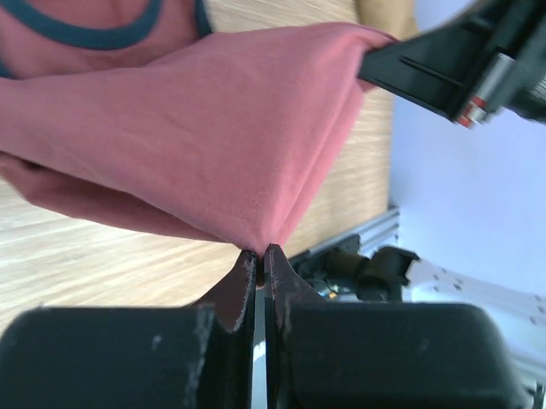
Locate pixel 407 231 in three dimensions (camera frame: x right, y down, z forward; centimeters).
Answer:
(32.2, 6.5, 83.3)

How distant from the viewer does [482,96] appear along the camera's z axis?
0.229 metres

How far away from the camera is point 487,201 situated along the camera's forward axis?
69.9 cm

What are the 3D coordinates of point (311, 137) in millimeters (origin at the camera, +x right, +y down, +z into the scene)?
(19, -32, 166)

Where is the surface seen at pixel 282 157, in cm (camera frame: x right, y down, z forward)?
(0.4, -2.1, 15.4)

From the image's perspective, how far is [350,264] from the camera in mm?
568

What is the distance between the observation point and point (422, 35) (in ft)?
0.798

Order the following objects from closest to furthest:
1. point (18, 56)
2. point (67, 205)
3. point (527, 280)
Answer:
1. point (67, 205)
2. point (18, 56)
3. point (527, 280)

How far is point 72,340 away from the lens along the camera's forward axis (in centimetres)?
3.1

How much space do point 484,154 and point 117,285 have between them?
2.259ft

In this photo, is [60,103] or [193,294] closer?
[60,103]

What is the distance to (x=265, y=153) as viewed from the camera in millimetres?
155

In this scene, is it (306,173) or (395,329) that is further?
(306,173)

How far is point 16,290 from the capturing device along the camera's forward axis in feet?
0.883

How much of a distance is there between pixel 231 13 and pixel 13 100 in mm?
266

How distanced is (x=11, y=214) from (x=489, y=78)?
35.4 centimetres

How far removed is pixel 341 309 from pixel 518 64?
0.836ft

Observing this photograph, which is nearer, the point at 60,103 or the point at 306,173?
the point at 306,173

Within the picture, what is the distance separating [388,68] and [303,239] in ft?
1.121

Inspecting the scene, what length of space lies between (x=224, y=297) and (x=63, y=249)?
265 mm

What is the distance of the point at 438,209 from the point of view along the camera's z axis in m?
0.767

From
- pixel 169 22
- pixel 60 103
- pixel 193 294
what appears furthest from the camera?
pixel 193 294

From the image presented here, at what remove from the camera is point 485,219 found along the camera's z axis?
70.9cm
